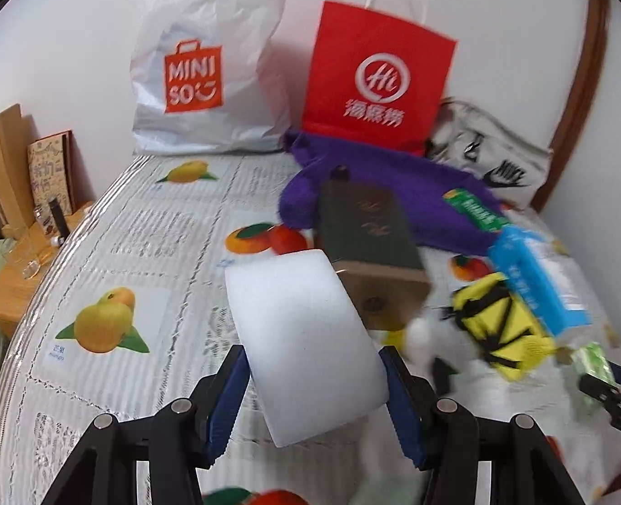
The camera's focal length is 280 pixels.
real distance the surface at x=290, y=221 to the white foam block at x=304, y=342: 183 mm.
distance from camera to the MINISO bag at x=209, y=64: 278 mm.
farther from camera (the surface at x=141, y=491 vs the surface at x=469, y=370): The surface at x=469, y=370.
the white foam block at x=304, y=342 z-depth: 114 mm.
the surface at x=309, y=372 depth: 107 mm.
farther object (the surface at x=243, y=418 | the surface at x=290, y=221): The surface at x=290, y=221.
deeper of the surface at x=460, y=121 and the surface at x=259, y=249: The surface at x=460, y=121.
